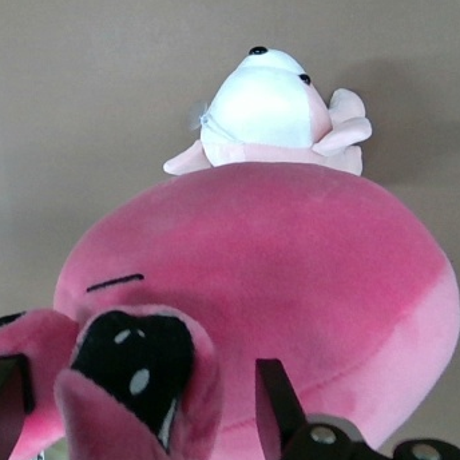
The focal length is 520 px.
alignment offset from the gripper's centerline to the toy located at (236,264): 3.3 cm to the right, then 3.3 cm up
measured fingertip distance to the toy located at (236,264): 4.9 cm
